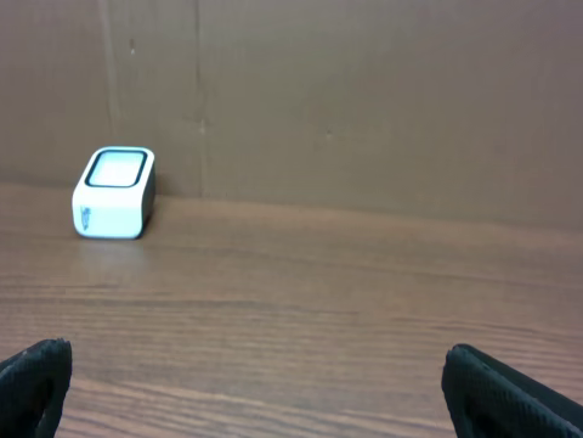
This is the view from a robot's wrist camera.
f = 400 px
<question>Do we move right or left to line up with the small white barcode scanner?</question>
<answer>Left.</answer>
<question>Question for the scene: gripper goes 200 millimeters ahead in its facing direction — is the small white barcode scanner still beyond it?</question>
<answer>Yes.</answer>
